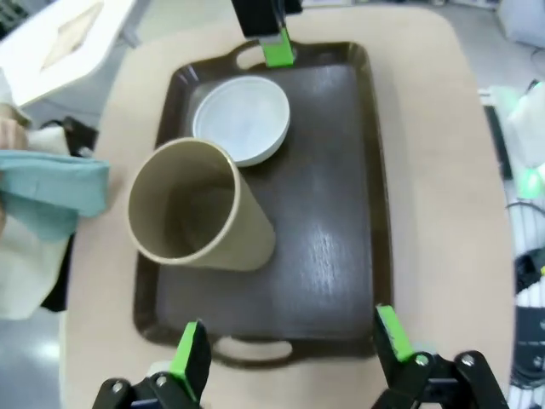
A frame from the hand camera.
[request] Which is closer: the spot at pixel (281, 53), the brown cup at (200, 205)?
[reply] spot at pixel (281, 53)
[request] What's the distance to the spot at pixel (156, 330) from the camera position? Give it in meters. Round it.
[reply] 0.33
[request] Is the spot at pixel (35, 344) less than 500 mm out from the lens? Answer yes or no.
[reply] no
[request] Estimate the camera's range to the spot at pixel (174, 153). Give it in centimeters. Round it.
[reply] 22
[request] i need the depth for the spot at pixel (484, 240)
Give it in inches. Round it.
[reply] 12
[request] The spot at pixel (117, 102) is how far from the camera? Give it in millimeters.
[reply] 467
